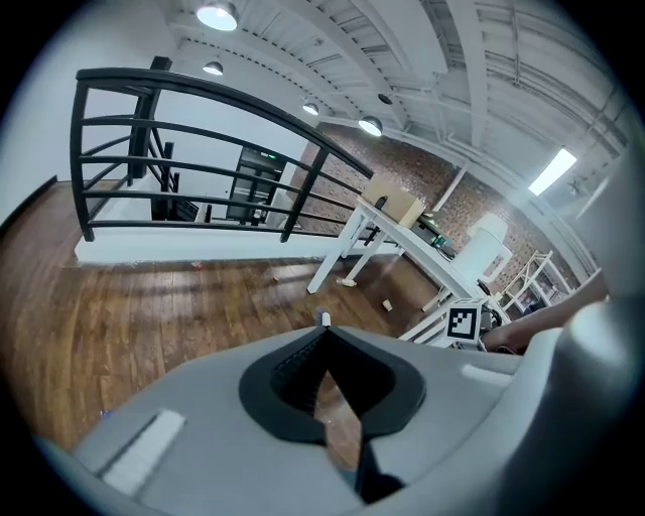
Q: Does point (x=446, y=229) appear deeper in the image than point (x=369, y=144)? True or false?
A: false
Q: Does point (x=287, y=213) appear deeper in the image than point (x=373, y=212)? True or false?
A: true
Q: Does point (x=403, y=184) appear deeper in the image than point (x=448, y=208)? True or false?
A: true
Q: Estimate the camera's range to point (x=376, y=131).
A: 2.45 meters
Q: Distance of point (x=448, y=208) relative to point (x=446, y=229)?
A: 0.46 meters
